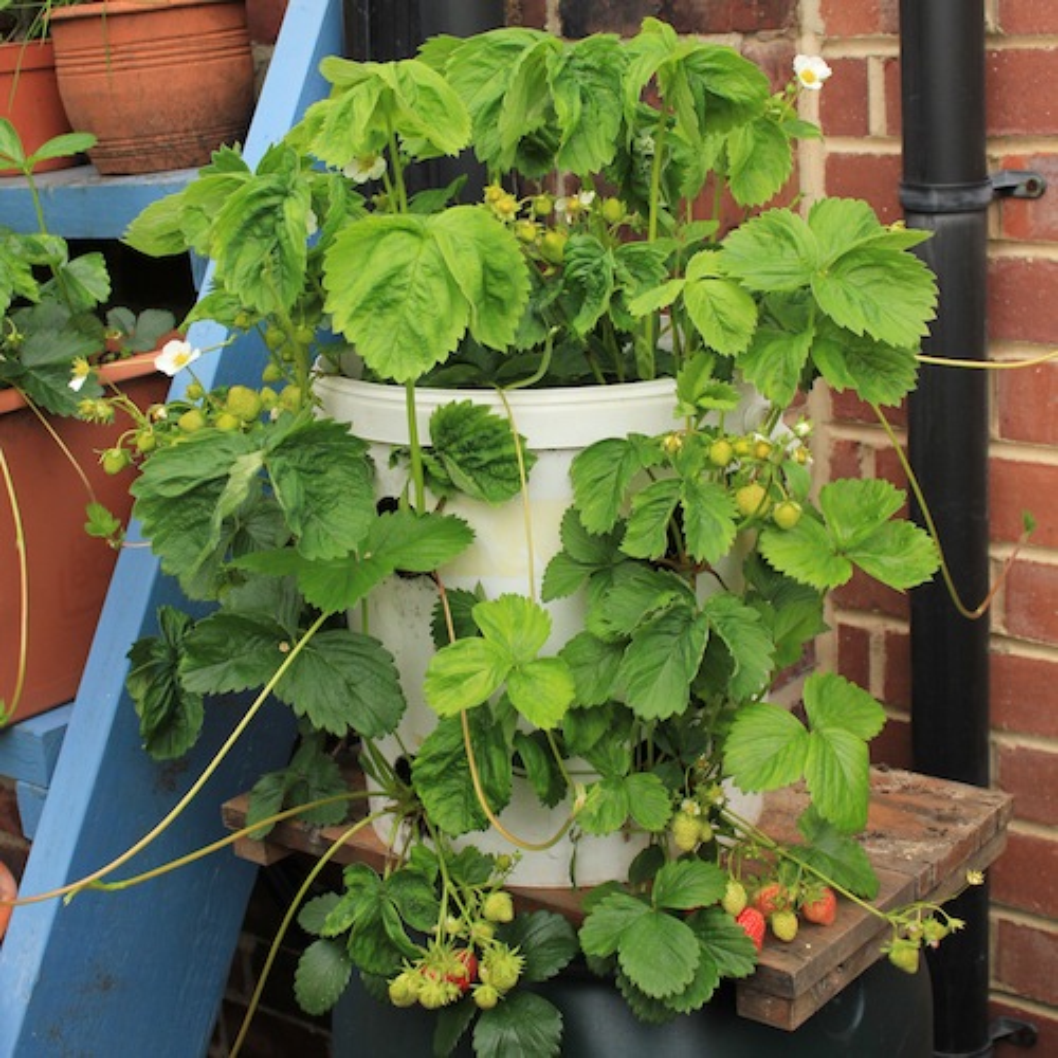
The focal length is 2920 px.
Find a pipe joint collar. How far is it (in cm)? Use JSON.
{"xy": [946, 197], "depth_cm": 245.9}
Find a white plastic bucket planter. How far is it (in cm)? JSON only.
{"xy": [502, 561], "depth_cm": 221.6}
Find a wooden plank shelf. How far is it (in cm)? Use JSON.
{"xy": [815, 959], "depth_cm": 212.6}
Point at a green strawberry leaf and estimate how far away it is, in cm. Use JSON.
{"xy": [853, 540], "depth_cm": 215.4}
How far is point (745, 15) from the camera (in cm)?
257.8
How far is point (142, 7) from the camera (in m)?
2.71
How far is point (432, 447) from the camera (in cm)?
220.0
